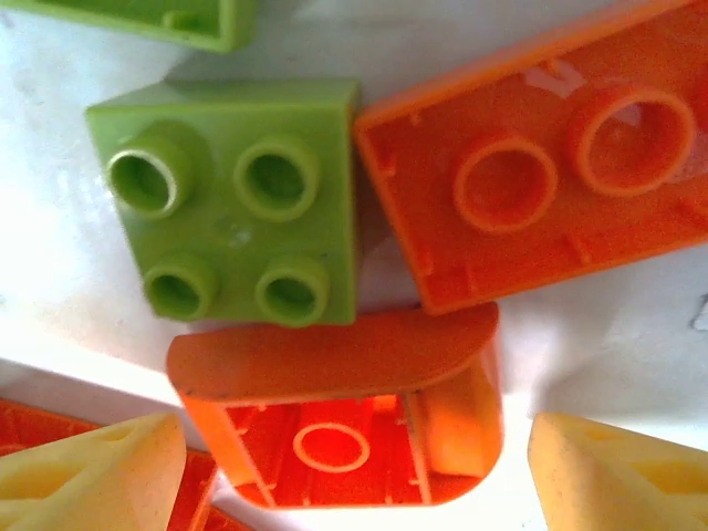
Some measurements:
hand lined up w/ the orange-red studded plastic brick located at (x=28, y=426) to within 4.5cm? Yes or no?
no
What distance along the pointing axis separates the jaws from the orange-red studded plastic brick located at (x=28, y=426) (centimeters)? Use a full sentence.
Moving straight along its axis, the tool tip reaches the level of the orange-red studded plastic brick located at (x=28, y=426) after 1.3cm.
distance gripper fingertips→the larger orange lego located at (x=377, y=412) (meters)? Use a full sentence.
The Euclidean distance from the gripper fingertips to the larger orange lego located at (x=377, y=412) is 0.015m.
